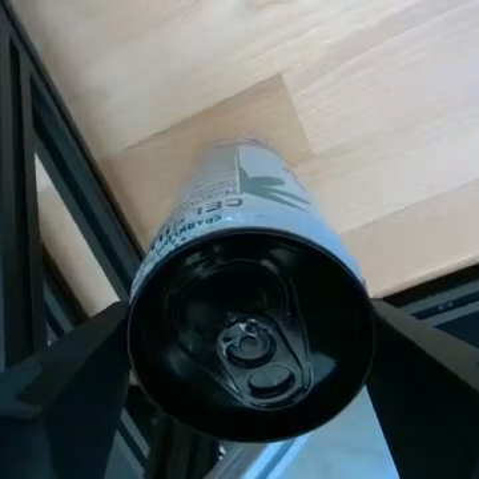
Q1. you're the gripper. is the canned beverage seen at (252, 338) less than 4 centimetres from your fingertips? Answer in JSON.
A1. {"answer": true}

